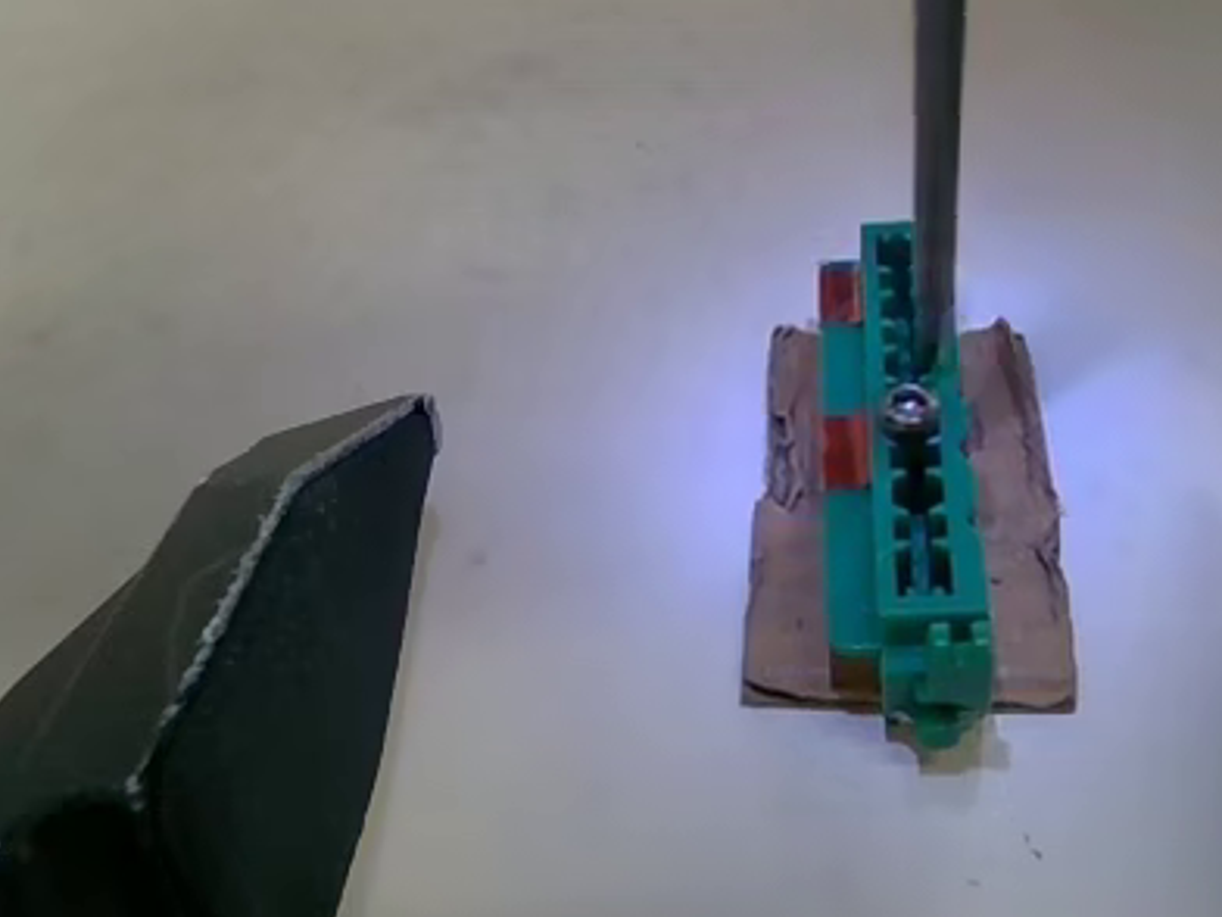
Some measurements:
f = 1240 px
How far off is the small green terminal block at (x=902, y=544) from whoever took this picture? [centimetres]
about 10 centimetres
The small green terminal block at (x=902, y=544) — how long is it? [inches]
about 2 inches
